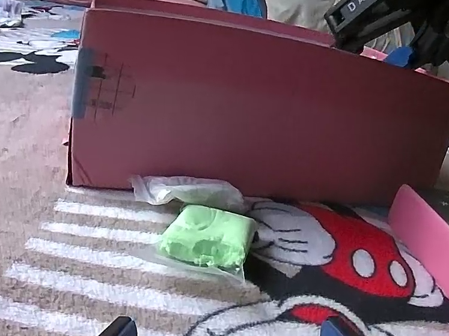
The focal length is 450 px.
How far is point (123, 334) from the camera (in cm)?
12.3
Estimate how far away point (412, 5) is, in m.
0.24
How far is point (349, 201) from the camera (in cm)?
31.6
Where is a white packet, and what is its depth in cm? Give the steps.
Pixel: (154, 190)
Endpoints: (132, 187), (243, 197)
Span in the image = sqrt((243 - 132)^2 + (197 - 187)^2) = 111 px
Actual span ≈ 6.2 cm
Depth = focal length * actual span / span in the image = 450 * 6.2 / 111 = 25.1 cm
